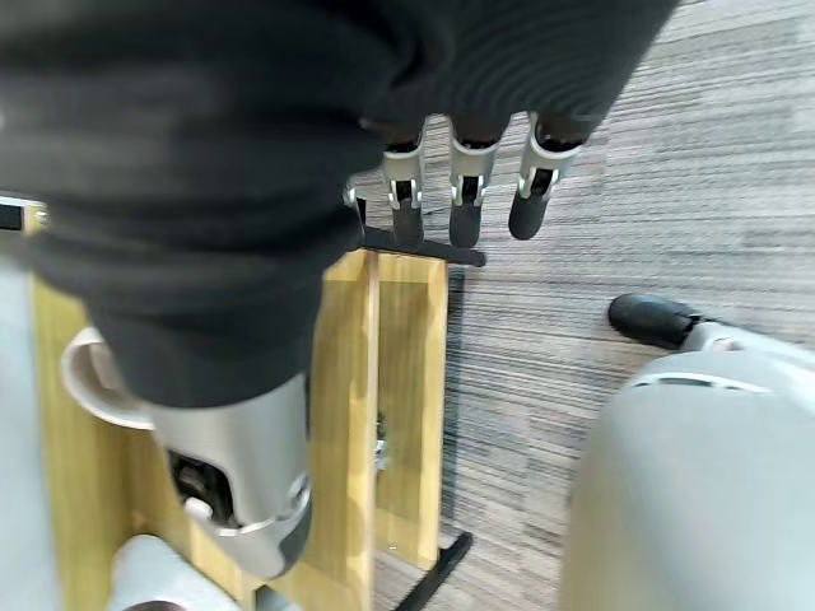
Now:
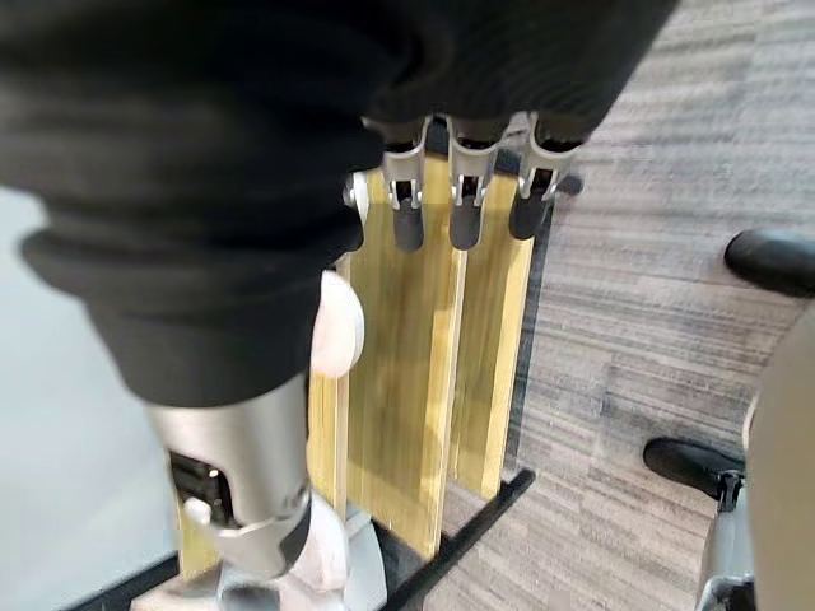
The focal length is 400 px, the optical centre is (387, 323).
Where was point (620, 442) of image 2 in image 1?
[549, 494]
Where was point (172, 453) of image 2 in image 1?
on the gripper
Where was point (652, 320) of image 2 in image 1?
[558, 375]
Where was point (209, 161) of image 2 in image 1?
on the gripper
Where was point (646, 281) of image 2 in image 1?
[548, 340]
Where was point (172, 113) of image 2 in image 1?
on the gripper
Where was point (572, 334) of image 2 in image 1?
[492, 392]
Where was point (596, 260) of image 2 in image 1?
[505, 323]
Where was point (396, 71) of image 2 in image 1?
on the gripper
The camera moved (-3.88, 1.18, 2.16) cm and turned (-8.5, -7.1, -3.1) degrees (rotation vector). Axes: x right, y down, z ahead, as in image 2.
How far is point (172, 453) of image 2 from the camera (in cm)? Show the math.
Same point in image 1: it moves with the camera, so can't triangulate
Estimated depth: about 6.0 cm
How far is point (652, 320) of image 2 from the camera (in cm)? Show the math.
Same point in image 1: (558, 375)
Lens distortion: small
Without the rotation = (558, 375) rotated by (8.5, 7.1, 3.1) degrees = (616, 328)
Shift in x = 616 - 652 = -36 px
Pixels from centre = 616 - 387 = 229 px
Depth = (focal length * move right - pixels from centre * move ahead) / shift = (400 * (-3.88) - 229 * 2.16) / (-36) = (-1552 - 494.64) / (-36) = -2046.64 / (-36) = 56.9 cm
